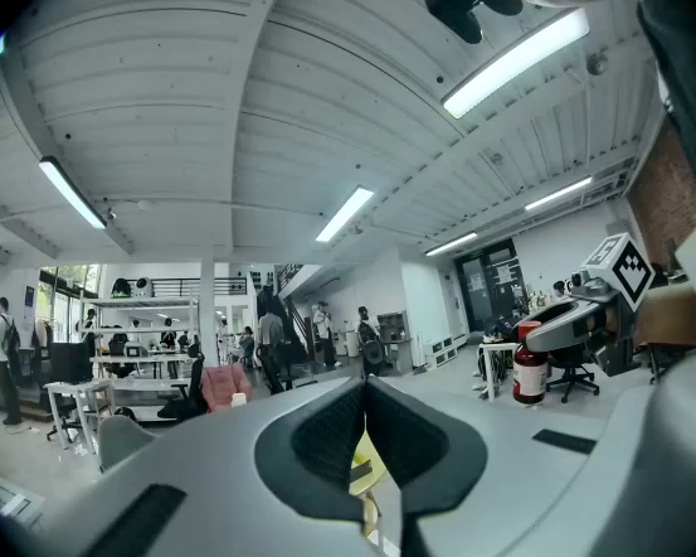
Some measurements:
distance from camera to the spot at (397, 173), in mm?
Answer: roughly 2107 millimeters
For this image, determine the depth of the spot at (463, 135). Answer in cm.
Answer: roughly 151.6 centimeters
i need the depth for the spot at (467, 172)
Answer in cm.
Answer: roughly 207.9 centimeters
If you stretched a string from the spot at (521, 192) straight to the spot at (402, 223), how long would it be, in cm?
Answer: roughly 233.1 centimeters
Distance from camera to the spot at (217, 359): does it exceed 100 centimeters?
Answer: yep
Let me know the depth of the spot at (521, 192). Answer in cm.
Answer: roughly 245.3 centimeters
